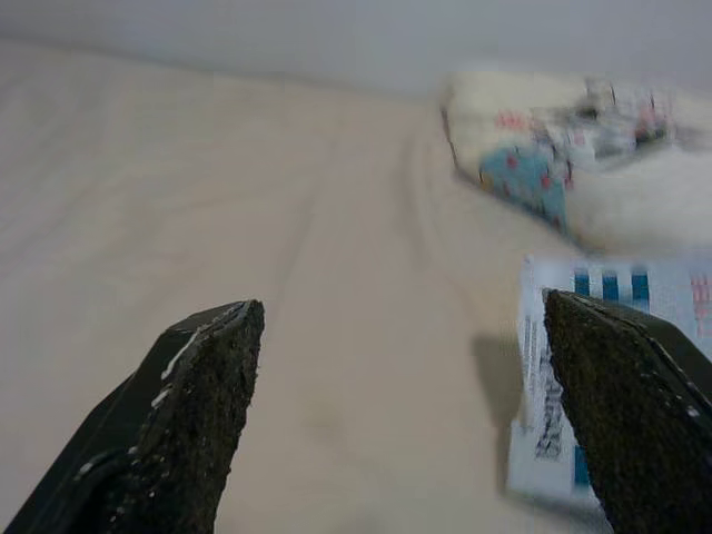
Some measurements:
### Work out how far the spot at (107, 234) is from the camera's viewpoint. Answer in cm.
It's roughly 45 centimetres from the lens.

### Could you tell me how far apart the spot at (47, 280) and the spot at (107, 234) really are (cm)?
Straight line: 8 centimetres.

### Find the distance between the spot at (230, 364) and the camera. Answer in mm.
About 87 millimetres.

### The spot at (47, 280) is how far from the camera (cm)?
Around 39 centimetres.

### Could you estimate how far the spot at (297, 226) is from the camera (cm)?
It's roughly 48 centimetres from the lens.

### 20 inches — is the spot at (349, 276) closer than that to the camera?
Yep

